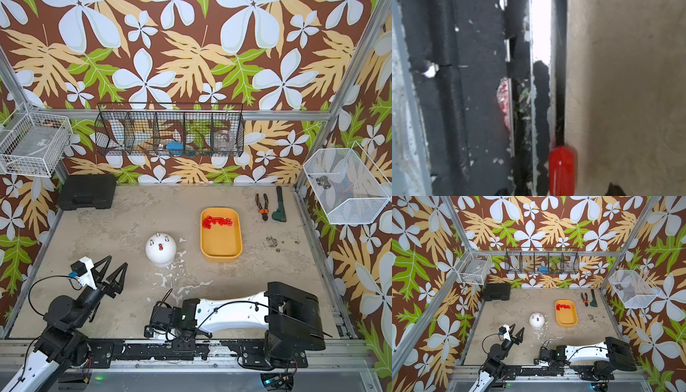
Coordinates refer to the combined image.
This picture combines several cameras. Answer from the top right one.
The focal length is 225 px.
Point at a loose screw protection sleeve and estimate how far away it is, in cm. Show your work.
Pixel: (561, 173)
Edges: (549, 173), (576, 173)
Apparent size = 576 − 549 = 27 px
Real size ≈ 1.3 cm
Depth = focal length × real size ÷ apparent size = 225 × 1.3 ÷ 27 = 10.8 cm
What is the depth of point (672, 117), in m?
0.10
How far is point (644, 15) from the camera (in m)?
0.09
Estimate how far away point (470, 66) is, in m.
0.09
